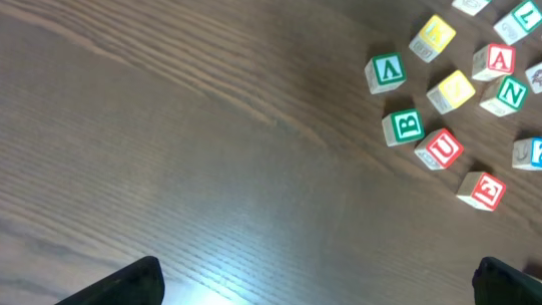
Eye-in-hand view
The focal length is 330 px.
Query: Is the yellow cube at pixel (437, 34) left or right of the gripper, and by how much?
Result: 125 millimetres right
Query: How far sideways must you move the gripper to be aligned with the red-faced cube at pixel (439, 149)?
Result: 123 millimetres right
Query: How far forward is the yellow cube at pixel (437, 34), measured from the fingertips along where the gripper points?
Result: 286 millimetres
Query: up or down in the picture so the gripper points at the yellow cube at pixel (437, 34)
Result: up
Query: From the tips of the fingers, how far forward along the approach axis is the red-faced cube at pixel (439, 149)?
Result: 226 millimetres
